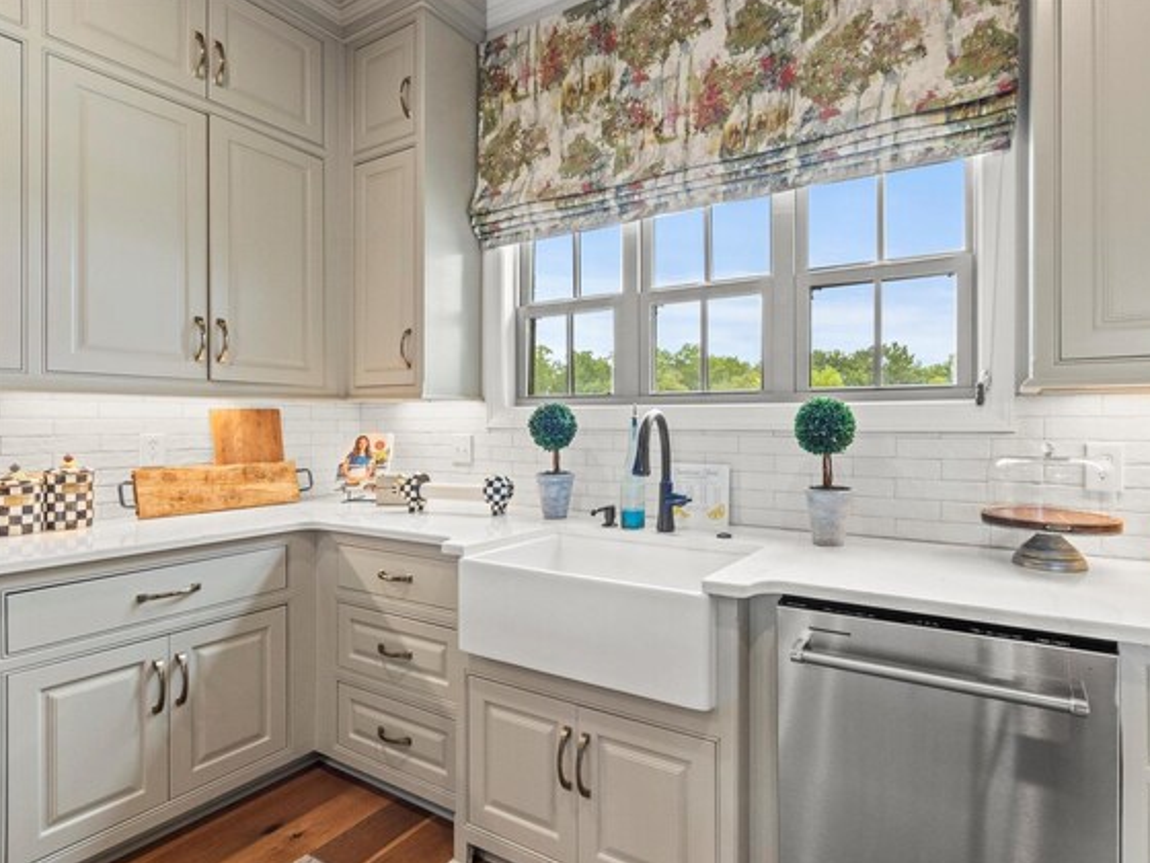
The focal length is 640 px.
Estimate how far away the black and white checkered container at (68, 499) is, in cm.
206.1
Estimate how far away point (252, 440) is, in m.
2.654
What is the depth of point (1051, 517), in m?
1.478
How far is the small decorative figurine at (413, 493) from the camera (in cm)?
251.5
